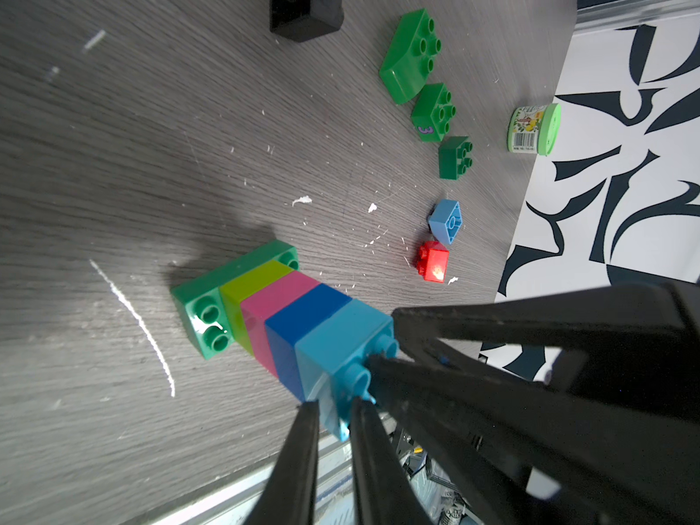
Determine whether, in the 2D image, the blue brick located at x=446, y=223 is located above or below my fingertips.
above
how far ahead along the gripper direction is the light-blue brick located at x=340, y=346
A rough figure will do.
about 1 centimetre
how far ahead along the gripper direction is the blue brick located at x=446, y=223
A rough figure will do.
about 22 centimetres
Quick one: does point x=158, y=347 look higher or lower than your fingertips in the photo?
higher
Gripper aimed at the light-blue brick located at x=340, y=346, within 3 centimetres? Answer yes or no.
yes
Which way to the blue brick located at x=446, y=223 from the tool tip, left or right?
right
